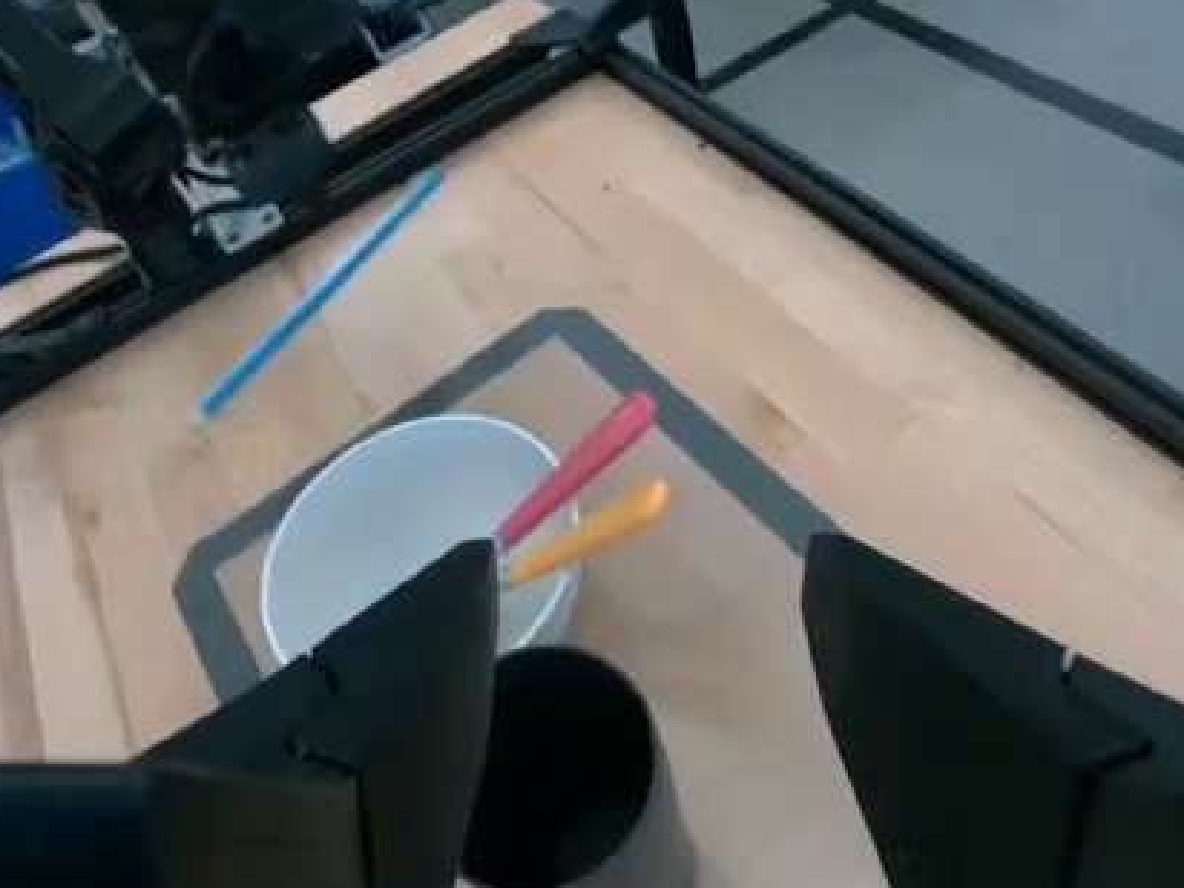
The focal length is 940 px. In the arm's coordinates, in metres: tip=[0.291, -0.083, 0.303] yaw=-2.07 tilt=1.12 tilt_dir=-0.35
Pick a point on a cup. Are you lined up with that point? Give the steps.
Cup: at (576, 837)
Going straight down, the gripper lands: below the image
Error right in the image ≈ -0.091 m
Error up in the image ≈ 0.067 m
Image right, in the arm's axes = (cos(yaw), sin(yaw)) = (cos(-2.07), sin(-2.07)) = (-0.479, -0.878)
Image up, in the arm's axes = (-sin(yaw), cos(yaw)) = (0.878, -0.479)
Move = error right · image right + error up · image up = -0.091 · (-0.479, -0.878) + 0.067 · (0.878, -0.479) = (0.102, 0.048) m
Target = tip + move = (0.291, -0.083) + (0.102, 0.048) = (0.393, -0.035) m
Distance to move = √(0.102² + 0.048²) = 0.113 m
Lined up (within 0.02 m)? 0.113 ≥ 0.02, so no
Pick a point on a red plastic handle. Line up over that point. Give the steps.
Red plastic handle: at (622, 426)
Going straight down, the gripper lands: below the image
Error right in the image ≈ -0.043 m
Error up in the image ≈ 0.196 m
Image right, in the arm's axes = (cos(yaw), sin(yaw)) = (cos(-2.07), sin(-2.07)) = (-0.479, -0.878)
Image up, in the arm's axes = (-sin(yaw), cos(yaw)) = (0.878, -0.479)
Move = error right · image right + error up · image up = -0.043 · (-0.479, -0.878) + 0.196 · (0.878, -0.479) = (0.193, -0.056) m
Target = tip + move = (0.291, -0.083) + (0.193, -0.056) = (0.484, -0.139) m
Distance to move = √(0.193² + (-0.056)²) = 0.201 m
Already lined up (within 0.02 m)? 0.201 ≥ 0.02, so no
